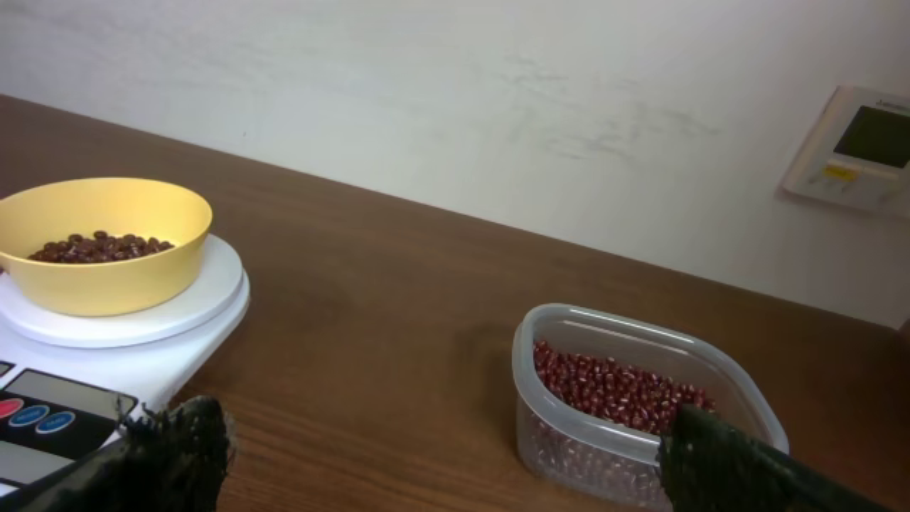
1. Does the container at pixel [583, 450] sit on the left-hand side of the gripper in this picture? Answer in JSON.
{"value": false}
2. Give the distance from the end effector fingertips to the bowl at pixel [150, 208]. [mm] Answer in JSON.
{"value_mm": 343}
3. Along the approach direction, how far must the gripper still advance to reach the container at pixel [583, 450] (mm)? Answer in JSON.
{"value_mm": 120}
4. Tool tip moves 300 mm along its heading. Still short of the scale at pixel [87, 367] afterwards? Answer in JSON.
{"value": false}
